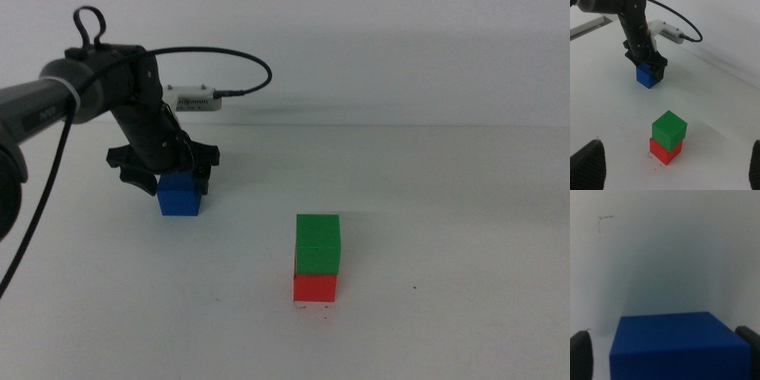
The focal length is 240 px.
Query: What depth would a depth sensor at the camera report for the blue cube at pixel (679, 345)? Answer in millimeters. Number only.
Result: 101
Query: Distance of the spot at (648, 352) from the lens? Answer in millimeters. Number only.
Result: 97
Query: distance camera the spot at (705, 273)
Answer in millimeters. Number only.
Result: 142
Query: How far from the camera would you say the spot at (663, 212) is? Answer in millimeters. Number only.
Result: 136
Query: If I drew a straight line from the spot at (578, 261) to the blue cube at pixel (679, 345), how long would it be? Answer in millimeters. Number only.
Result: 74
